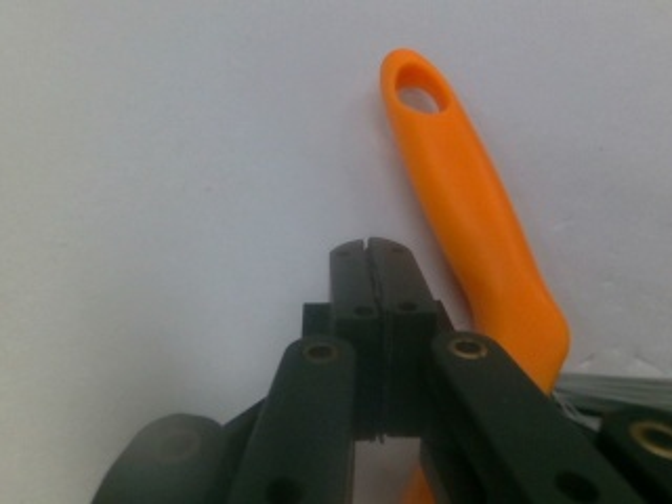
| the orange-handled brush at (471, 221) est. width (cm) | 2 |
